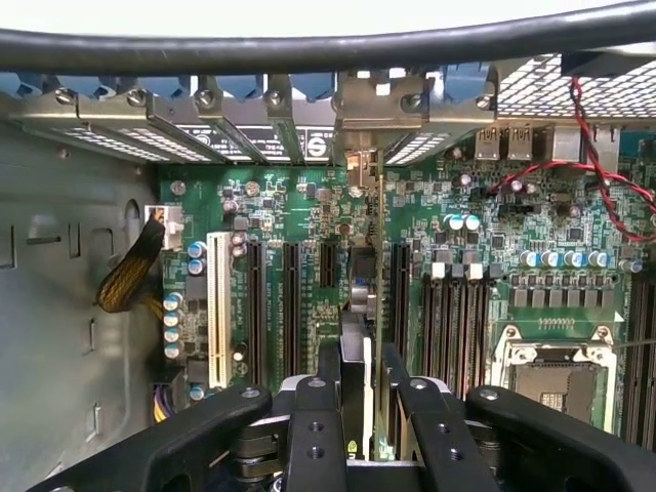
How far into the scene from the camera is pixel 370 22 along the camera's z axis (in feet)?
0.247

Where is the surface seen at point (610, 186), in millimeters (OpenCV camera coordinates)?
(165, -38, 232)

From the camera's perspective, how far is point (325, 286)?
23.0cm

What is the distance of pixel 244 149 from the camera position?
0.181m

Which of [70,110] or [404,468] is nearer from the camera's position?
[404,468]

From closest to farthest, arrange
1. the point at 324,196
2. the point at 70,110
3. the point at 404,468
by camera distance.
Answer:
the point at 404,468, the point at 70,110, the point at 324,196

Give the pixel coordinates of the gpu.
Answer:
(361,297)

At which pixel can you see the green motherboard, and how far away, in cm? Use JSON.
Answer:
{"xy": [296, 204], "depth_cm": 23.0}

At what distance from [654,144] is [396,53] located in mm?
231

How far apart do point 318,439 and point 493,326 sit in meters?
0.184

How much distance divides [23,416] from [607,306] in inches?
11.14

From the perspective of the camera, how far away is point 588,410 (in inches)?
9.49

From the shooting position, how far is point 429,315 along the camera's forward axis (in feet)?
0.765

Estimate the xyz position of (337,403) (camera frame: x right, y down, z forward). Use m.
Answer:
(0.003, 0.039, 0.102)

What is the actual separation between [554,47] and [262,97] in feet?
0.244

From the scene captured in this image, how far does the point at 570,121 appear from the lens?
193 millimetres

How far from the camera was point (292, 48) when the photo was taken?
7.5 cm

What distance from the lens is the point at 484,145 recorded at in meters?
0.212

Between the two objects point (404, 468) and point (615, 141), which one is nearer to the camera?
point (404, 468)

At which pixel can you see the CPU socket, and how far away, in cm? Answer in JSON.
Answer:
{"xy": [558, 375], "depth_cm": 23.8}
